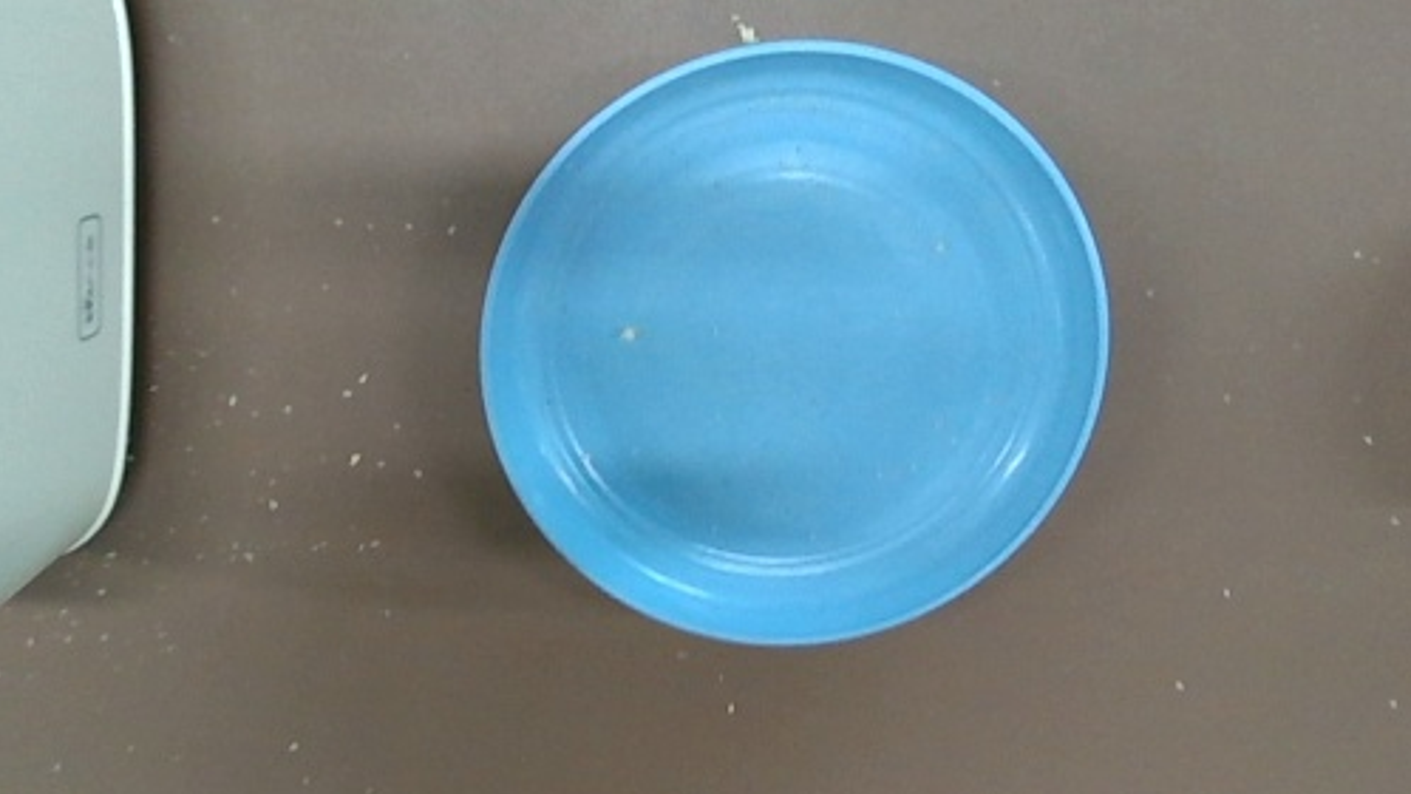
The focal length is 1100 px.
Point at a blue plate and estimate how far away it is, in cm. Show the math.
Location: (797, 324)
Edge pixels: (483, 343), (1106, 343)
Span in the image = 1106 - 483 = 623 px
Actual span: about 19.5 cm
Depth = focal length * actual span / span in the image = 1100 * 19.5 / 623 = 34.4 cm
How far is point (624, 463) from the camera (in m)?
0.382
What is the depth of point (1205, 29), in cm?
33.4
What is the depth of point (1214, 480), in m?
0.386
